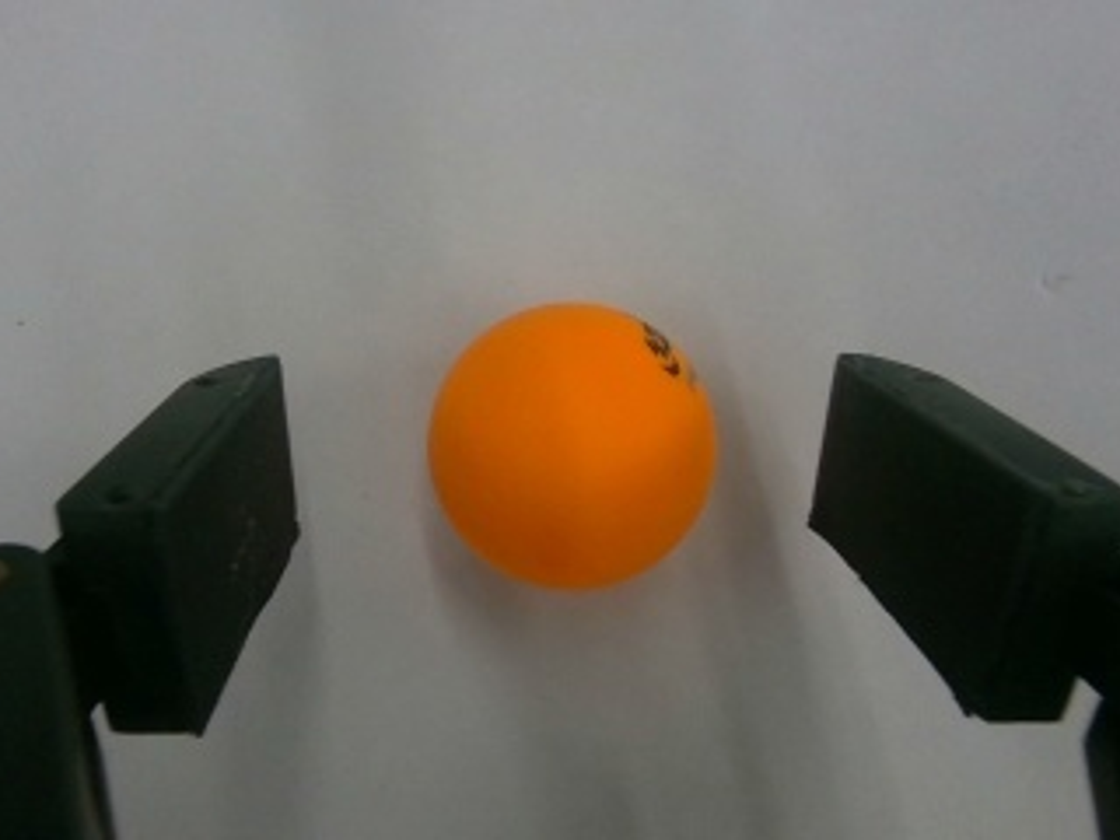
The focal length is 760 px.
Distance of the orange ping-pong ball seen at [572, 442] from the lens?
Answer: 0.092 metres or so.
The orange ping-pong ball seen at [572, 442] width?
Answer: My estimate is 0.038 metres.
